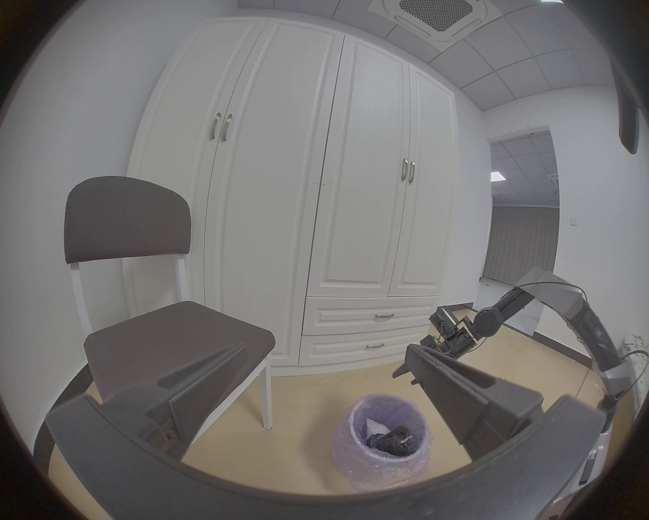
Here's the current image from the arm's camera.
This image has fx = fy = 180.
Operator: Please report the distance between the lens and the spot at <353, 136>. (in centimeters)
Robot: 61.8 cm
Operator: hey which is further back, the spot at <270, 244> or the spot at <457, 278>
Robot: the spot at <457, 278>
Operator: Taking the spot at <368, 158> as the reference, how far behind it is the spot at <453, 148> in depth? (in centimeters)
Robot: 10.7 cm
